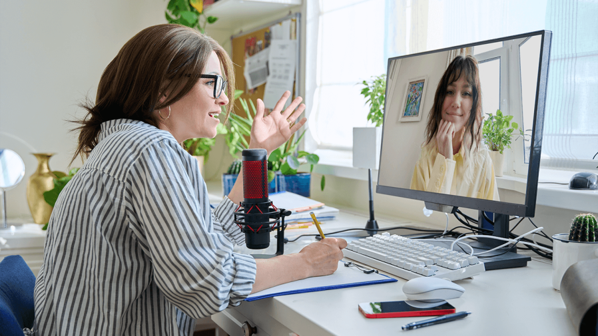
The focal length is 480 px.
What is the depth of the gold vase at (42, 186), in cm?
206.2
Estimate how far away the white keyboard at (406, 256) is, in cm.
98.5
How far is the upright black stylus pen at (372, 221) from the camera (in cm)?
146.3
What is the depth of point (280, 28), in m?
2.381
